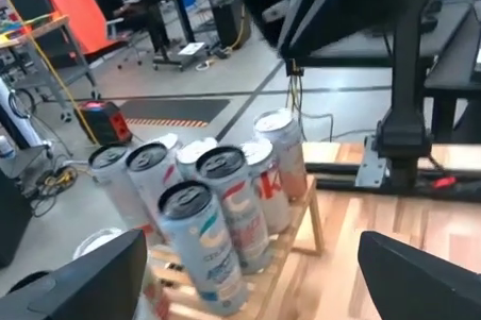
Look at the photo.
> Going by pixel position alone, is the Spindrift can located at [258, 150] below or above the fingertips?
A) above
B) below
A)
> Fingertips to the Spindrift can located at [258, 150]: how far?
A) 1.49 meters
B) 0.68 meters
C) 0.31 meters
C)
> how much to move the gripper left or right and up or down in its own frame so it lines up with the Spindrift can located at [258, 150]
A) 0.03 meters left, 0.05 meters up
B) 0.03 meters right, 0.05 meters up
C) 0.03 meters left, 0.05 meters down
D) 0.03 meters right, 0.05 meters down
D)
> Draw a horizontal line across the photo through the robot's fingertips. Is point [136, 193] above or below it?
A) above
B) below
A)
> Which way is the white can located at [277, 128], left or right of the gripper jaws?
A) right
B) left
A)
